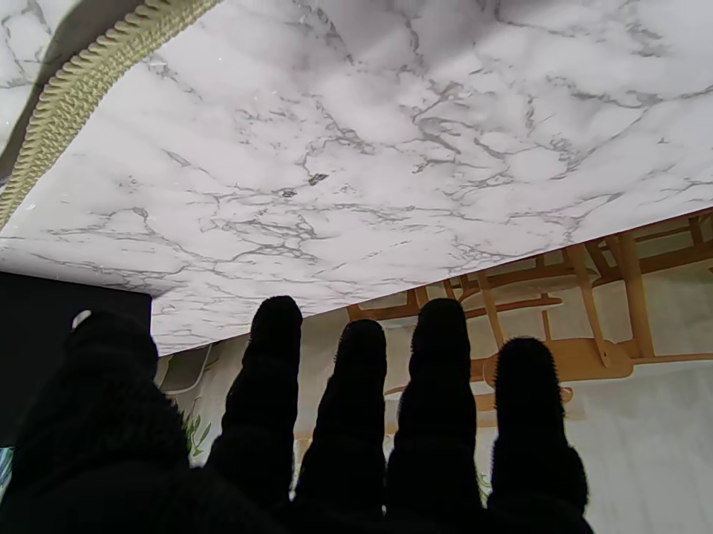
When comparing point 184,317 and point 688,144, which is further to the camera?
point 184,317

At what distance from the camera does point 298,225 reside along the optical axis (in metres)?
0.314

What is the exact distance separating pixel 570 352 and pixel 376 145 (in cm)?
46.3

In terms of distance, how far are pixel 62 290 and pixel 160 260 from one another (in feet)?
0.356

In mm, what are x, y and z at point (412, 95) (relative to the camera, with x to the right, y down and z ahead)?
(26, -80, 196)

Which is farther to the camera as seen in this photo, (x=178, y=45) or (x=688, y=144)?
(x=688, y=144)

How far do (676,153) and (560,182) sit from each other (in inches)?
2.69

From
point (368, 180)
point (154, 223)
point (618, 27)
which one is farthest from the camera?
point (154, 223)

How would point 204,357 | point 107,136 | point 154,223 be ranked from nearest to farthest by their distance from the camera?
point 107,136 < point 154,223 < point 204,357

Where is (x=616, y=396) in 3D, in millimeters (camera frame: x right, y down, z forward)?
(323, 162, 517)

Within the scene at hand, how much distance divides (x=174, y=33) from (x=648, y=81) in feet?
0.707

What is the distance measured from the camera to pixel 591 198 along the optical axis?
1.067ft

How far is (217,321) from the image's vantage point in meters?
0.572

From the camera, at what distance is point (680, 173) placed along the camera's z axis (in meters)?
0.302

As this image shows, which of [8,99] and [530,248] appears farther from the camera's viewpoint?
[530,248]

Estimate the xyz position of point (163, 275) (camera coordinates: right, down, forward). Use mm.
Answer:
(-188, 8, 382)

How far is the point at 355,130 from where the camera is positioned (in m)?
0.214

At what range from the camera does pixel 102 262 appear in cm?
33.5

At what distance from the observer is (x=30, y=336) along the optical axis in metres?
0.333

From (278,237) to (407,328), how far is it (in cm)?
37.9

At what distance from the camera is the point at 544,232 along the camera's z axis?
0.383m

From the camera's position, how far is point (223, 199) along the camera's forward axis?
0.262 m

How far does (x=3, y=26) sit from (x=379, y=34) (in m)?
0.135
